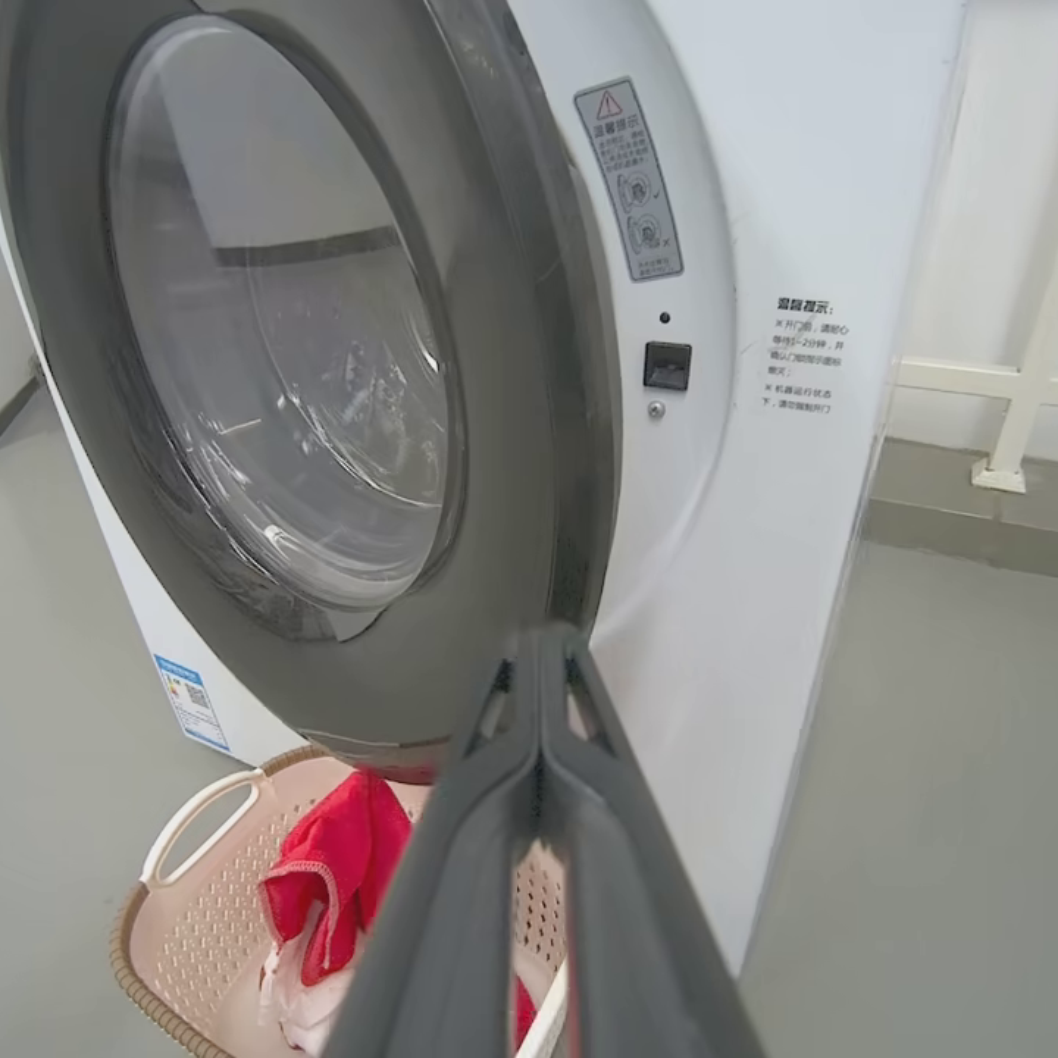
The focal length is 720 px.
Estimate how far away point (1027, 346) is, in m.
1.04
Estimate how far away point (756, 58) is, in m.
0.26
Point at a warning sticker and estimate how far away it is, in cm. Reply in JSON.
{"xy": [628, 181], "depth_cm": 31.5}
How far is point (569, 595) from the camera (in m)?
0.27
